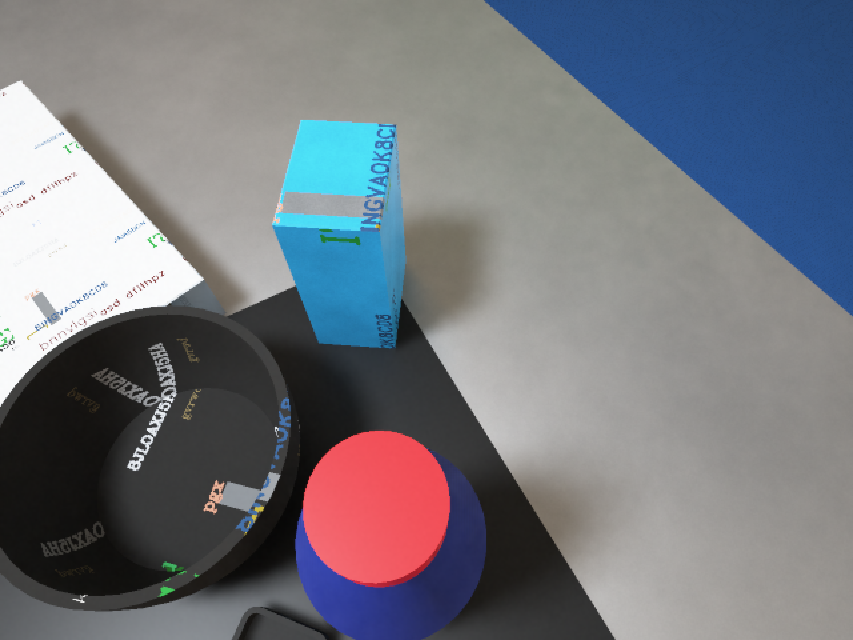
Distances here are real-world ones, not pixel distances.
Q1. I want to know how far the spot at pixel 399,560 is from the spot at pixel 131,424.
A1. about 8.6 inches

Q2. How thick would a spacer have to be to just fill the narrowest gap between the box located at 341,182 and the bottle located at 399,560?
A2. about 3.3 inches

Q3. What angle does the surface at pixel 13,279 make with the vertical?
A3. about 90°

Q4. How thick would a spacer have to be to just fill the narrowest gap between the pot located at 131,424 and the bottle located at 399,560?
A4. about 1.0 inches

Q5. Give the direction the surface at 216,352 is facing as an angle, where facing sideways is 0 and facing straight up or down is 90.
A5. about 12°

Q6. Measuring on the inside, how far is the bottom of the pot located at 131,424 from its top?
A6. about 2.2 inches

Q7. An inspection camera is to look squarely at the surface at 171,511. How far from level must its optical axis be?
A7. about 90°

